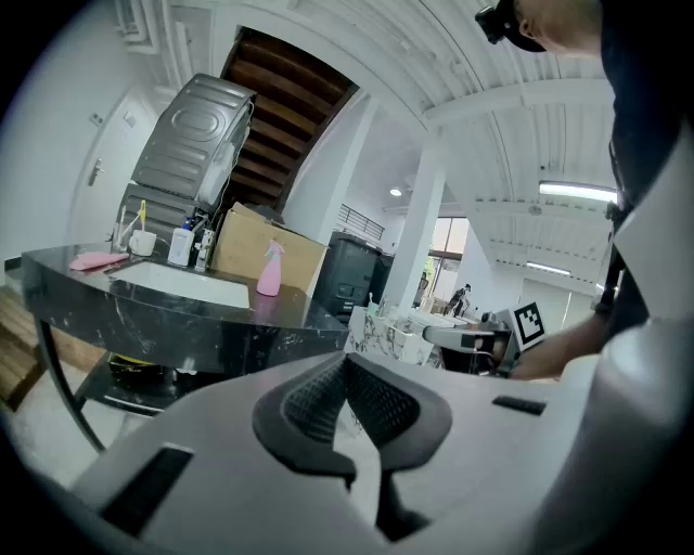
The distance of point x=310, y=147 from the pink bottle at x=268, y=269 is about 192 centimeters.
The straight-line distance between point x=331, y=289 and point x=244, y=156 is 215 centimeters.
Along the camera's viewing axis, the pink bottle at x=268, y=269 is 58 centimeters out.
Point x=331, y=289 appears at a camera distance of 139 centimeters.
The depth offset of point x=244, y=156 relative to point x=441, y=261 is -442 centimeters.
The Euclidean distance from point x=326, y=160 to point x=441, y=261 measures 623 centimeters.
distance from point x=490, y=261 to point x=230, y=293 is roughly 663 centimeters
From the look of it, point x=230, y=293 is 46 centimeters from the camera.
